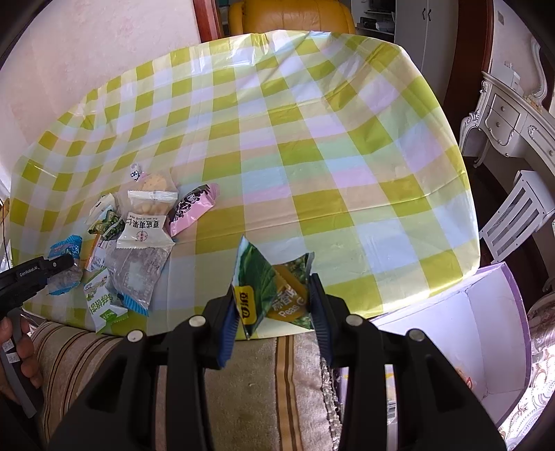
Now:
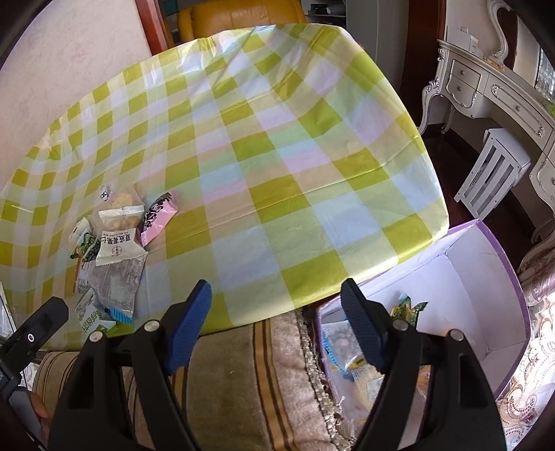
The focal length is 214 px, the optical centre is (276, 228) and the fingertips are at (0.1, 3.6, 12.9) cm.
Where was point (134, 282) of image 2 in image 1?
[155, 273]
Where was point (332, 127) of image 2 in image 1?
[382, 148]
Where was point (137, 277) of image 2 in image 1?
[160, 267]
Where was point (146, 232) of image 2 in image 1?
[177, 222]
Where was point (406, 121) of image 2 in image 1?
[455, 154]
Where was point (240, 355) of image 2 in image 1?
[261, 368]
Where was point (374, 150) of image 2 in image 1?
[420, 178]
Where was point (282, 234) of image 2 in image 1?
[323, 250]
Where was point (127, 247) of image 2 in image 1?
[154, 234]
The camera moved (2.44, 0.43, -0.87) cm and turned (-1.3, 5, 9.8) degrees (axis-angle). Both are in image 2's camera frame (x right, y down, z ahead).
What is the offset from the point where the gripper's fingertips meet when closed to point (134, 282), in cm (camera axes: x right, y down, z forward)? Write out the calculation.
Match in image 1: (155, 273)
Lens distortion: too large to triangulate
Estimated depth: about 19.0 cm
Right of the camera: about -15.5 cm
Down from the camera: about 5.9 cm
Offset = (right, down, depth) - fingertips = (-15.5, 5.9, 19.0) - (0.1, 3.6, 12.9) = (-15.6, 2.3, 6.1) cm
Would the fingertips close on that exact spot? no
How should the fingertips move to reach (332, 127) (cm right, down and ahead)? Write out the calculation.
Match in image 1: (382, 148)
Lens distortion: too large to triangulate
Estimated depth: about 28.8 cm
Right of the camera: about 8.4 cm
Down from the camera: about -15.1 cm
Offset = (right, down, depth) - fingertips = (8.4, -15.1, 28.8) - (0.1, 3.6, 12.9) = (8.3, -18.7, 15.9) cm
Would the fingertips close on that exact spot? no
